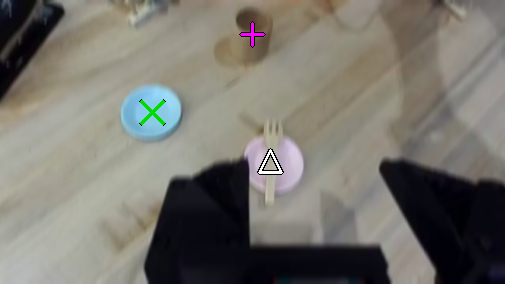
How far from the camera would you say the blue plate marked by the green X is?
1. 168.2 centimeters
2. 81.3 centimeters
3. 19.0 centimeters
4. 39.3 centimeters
4. 39.3 centimeters
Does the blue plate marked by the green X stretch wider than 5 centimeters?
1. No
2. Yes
2. Yes
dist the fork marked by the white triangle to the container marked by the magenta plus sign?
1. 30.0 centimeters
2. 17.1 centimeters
2. 17.1 centimeters
